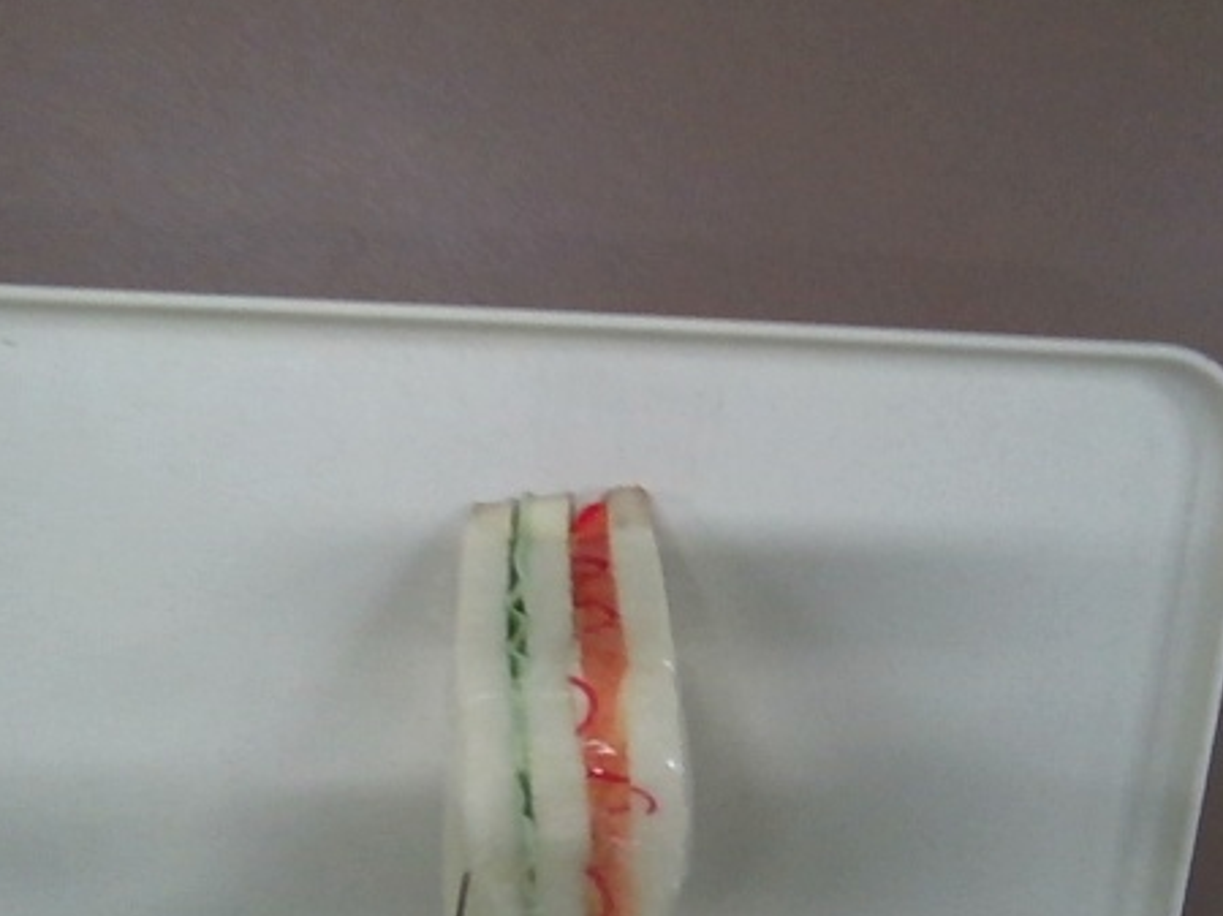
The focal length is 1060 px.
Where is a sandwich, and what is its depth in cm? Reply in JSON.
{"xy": [566, 835], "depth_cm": 22.3}
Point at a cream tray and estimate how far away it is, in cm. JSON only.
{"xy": [137, 621], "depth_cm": 27.8}
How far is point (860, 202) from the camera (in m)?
0.272
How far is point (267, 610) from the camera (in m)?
0.280
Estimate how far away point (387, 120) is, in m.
0.259
